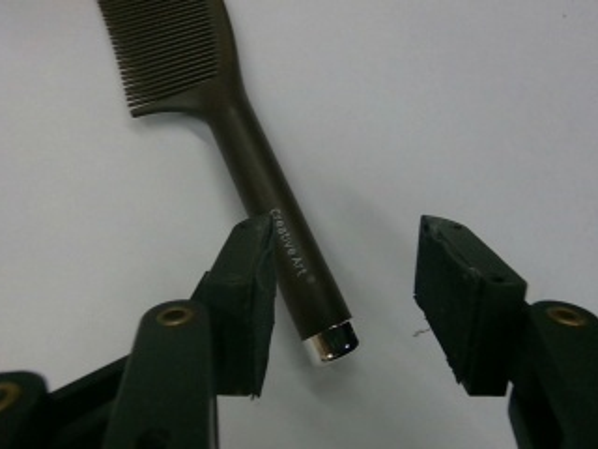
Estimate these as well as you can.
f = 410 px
estimated depth of the spot at column 178, row 225 (metres) = 0.153
depth at the spot at column 36, row 229 (metres) = 0.145
the spot at column 589, row 156 depth (from camera) (metres) = 0.195
distance between the spot at column 170, row 212 and the spot at column 178, row 225 (metres) = 0.006
the spot at column 170, row 212 depth (from camera) (metres) = 0.154
